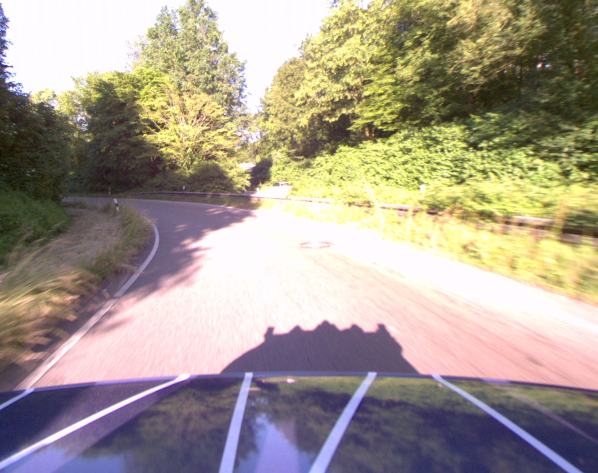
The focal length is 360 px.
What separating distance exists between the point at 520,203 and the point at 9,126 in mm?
20104

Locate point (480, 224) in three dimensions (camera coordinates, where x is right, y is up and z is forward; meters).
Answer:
(3.42, 0.28, 7.62)

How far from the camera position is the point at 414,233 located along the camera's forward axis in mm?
9067

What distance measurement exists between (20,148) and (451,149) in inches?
1014

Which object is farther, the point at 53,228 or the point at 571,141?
the point at 571,141

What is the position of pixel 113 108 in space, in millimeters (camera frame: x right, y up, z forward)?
(-22688, 15408, 40014)

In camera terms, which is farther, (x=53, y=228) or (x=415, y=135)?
(x=415, y=135)

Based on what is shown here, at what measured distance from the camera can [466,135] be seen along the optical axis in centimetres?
2578

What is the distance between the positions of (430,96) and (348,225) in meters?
30.0

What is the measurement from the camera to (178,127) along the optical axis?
34110 mm

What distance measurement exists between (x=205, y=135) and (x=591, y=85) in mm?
33666

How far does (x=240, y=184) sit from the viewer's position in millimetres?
39451

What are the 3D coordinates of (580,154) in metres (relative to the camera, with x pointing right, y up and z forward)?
(13.43, 4.15, 19.45)

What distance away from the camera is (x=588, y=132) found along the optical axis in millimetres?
18601

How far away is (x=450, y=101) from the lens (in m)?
31.6

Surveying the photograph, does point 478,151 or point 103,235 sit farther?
point 478,151

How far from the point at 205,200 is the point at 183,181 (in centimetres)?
1233

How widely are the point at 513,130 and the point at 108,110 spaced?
4288 centimetres

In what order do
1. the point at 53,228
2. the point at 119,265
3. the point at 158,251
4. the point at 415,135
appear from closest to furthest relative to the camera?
1. the point at 119,265
2. the point at 158,251
3. the point at 53,228
4. the point at 415,135

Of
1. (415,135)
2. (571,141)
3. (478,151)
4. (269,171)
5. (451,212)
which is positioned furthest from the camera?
(269,171)

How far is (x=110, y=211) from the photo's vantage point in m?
21.4

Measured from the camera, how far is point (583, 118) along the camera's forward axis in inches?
752

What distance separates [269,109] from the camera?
72.3 metres
